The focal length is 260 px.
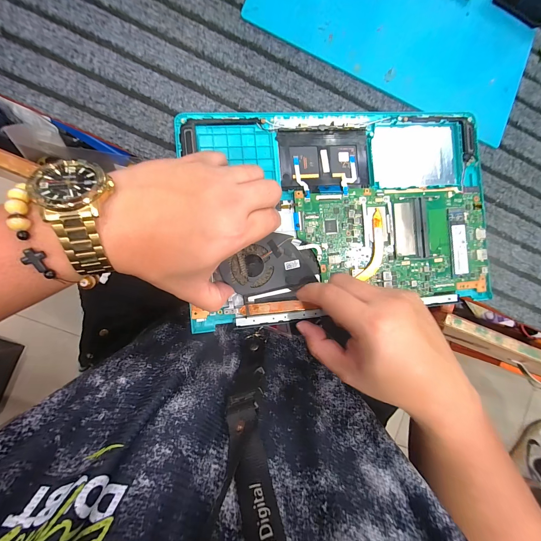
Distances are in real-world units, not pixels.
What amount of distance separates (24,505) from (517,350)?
0.497 metres

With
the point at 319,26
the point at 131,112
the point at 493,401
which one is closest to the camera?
the point at 131,112

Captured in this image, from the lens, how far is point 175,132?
272 millimetres

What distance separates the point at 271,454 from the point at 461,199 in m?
0.349

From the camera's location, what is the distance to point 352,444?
0.799 ft

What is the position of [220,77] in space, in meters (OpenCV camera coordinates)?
(-0.055, -0.212, 0.286)

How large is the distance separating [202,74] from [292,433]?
37.7 cm

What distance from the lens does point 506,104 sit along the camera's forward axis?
13.16 inches

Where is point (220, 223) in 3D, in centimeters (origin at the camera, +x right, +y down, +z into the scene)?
(-3.5, -3.3, 18.4)

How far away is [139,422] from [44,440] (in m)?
0.052

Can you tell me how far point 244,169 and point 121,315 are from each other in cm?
33.0

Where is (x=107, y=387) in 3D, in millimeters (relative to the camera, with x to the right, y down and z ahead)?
(-125, 90, 197)

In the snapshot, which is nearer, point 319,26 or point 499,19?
point 319,26

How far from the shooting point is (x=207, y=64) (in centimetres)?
28.4

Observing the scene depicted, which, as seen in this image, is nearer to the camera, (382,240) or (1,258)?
(1,258)

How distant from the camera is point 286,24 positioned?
0.297 metres

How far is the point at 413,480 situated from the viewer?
0.213 m

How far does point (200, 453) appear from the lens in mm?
180

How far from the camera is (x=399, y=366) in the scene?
19.3cm

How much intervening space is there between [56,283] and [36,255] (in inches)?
0.96

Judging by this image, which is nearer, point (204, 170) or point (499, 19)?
point (204, 170)

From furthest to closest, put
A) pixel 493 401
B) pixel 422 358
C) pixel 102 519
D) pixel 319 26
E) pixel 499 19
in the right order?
pixel 493 401, pixel 499 19, pixel 319 26, pixel 422 358, pixel 102 519

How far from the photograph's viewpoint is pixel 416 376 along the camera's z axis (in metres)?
0.195
